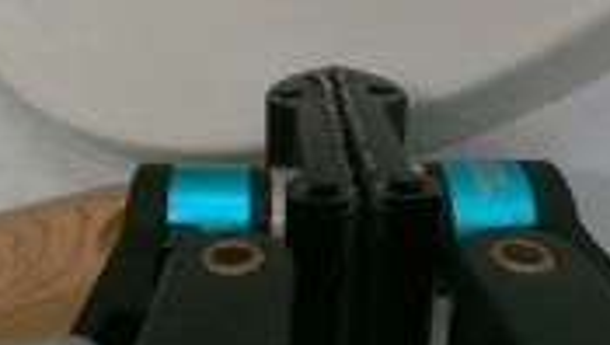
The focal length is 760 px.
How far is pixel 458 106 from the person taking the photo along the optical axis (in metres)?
0.104

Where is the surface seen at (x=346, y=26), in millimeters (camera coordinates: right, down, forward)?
(6, -22, 113)

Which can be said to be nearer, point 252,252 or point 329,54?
point 252,252

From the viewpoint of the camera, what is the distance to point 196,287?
62 millimetres

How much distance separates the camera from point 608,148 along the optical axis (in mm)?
101

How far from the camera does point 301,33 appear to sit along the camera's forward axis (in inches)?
4.60

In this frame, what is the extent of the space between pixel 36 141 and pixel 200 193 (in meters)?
0.084

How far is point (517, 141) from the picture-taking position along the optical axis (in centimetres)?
10.7

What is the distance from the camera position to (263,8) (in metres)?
0.122

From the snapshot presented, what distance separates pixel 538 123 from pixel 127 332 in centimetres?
6.3

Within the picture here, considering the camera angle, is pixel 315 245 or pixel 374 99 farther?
pixel 374 99

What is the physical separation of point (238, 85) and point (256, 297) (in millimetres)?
63

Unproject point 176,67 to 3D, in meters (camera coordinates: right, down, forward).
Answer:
(-0.022, -0.018, 0.126)

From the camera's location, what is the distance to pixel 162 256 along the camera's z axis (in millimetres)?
79

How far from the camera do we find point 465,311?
6.9cm

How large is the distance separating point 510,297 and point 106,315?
0.118 feet

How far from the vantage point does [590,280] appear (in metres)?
0.066

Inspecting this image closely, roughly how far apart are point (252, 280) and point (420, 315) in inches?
0.77

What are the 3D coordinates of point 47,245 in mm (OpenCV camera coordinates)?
(-38, 11, 110)
